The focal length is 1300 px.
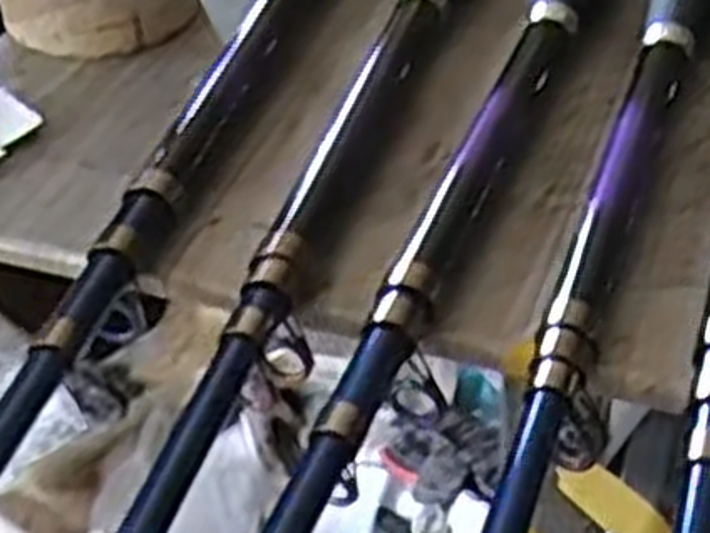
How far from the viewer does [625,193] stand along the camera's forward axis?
0.440m

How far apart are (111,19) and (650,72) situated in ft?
0.715

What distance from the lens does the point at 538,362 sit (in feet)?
1.258

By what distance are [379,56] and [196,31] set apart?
87mm

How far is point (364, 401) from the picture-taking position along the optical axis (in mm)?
370

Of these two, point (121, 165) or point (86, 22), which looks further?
point (86, 22)

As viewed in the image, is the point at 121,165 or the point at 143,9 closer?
the point at 121,165

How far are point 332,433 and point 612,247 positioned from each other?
0.122 metres

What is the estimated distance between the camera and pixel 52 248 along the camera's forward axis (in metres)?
0.452

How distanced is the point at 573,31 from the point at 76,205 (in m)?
0.206

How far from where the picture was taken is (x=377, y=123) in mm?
500

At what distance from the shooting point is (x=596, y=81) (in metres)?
0.511

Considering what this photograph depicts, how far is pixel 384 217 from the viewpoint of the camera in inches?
17.91

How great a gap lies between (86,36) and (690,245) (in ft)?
0.853

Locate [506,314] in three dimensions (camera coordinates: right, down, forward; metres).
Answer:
(0.048, 0.015, 0.410)

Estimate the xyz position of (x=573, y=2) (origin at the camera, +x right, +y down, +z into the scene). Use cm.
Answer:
(9.0, -10.8, 52.4)

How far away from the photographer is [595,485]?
18.79 inches

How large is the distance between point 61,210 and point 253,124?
0.261ft

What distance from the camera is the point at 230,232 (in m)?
0.451

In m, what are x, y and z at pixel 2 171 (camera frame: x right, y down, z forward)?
(-0.128, -0.035, 0.486)
